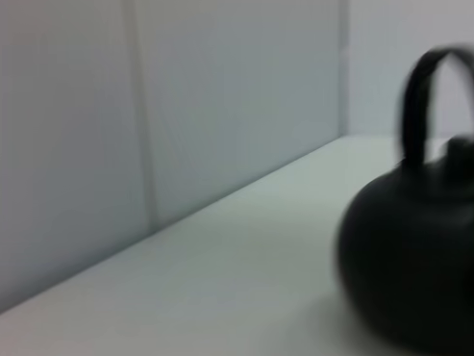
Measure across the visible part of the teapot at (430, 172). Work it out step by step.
Real size ≈ 16.5 cm
Endpoints: (430, 50), (430, 354)
Apparent size = 354 - 50 = 304 px
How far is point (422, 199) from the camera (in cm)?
30.1
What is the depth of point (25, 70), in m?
0.42
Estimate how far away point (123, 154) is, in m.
0.51
